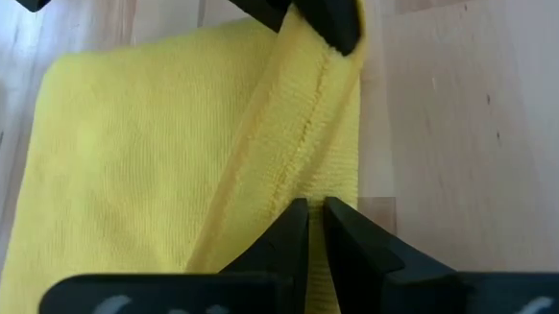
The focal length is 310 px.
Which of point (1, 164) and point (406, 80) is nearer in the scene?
point (406, 80)

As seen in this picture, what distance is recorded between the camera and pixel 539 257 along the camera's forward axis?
9.4cm

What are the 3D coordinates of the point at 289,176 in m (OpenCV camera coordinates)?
(0.004, 0.007, 0.113)

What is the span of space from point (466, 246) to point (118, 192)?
146mm

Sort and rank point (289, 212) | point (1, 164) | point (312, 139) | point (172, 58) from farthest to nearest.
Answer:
1. point (1, 164)
2. point (172, 58)
3. point (312, 139)
4. point (289, 212)

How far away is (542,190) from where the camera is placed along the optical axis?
97mm

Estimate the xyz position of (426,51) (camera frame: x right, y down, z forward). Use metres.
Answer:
(0.058, -0.041, 0.120)

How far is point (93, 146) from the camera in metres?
0.158

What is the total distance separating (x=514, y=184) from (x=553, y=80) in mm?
39

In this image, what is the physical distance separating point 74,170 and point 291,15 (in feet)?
0.438

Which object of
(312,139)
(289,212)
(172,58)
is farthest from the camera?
(172,58)

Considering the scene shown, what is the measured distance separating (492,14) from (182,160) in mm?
137

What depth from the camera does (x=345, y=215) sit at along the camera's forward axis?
8.8 centimetres

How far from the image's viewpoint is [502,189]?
0.101m

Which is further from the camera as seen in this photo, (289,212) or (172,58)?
(172,58)

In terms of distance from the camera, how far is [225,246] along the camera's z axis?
11.4cm

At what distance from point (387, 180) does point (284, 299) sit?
0.275 ft

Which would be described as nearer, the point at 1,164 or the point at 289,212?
the point at 289,212

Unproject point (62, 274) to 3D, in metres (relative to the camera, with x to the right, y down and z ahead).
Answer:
(-0.106, 0.057, 0.151)

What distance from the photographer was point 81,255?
149 mm

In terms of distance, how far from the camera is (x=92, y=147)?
15.8cm

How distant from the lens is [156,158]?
143 mm

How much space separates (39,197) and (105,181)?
0.154ft
